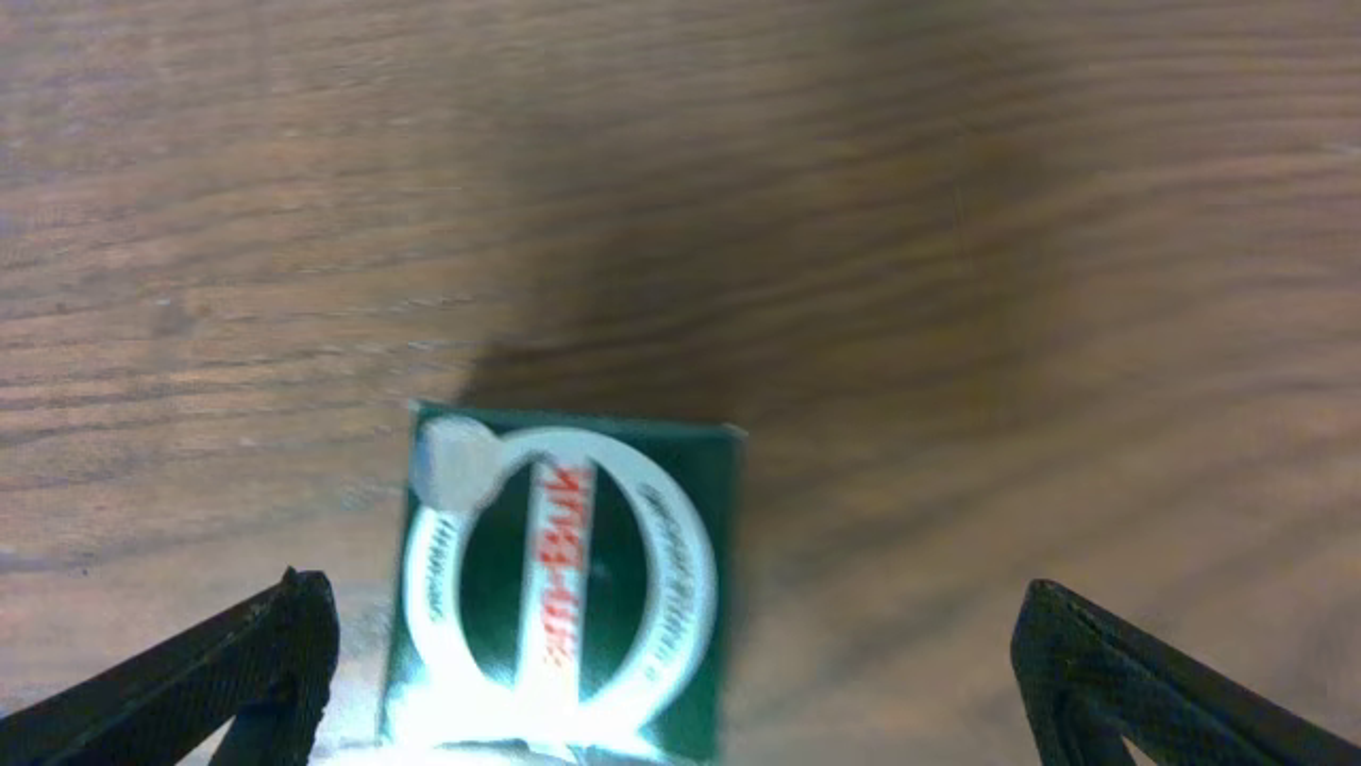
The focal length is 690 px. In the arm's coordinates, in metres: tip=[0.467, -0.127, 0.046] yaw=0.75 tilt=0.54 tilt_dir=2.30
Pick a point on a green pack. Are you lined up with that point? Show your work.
Green pack: pixel (556, 656)
Going straight down, the gripper lands at: (671, 592)
Gap right in the picture ≈ -0.020 m
Gap up in the picture ≈ -0.011 m
Picture right, in the arm's axes = (cos(yaw), sin(yaw)) = (cos(0.75), sin(0.75)) = (0.732, 0.682)
Picture up, in the arm's axes = (-sin(yaw), cos(yaw)) = (-0.682, 0.732)
Move = gap right × picture right + gap up × picture up = -0.020 × (0.732, 0.682) + (-0.011) × (-0.682, 0.732) = (-0.007, -0.022) m
Target = tip + move = (0.467, -0.127) + (-0.007, -0.022) = (0.460, -0.149) m
Length of the move = √((-0.007)² + (-0.022)²) = 0.023 m
Lined up (within 0.02 m)? 0.023 ≥ 0.02, so no
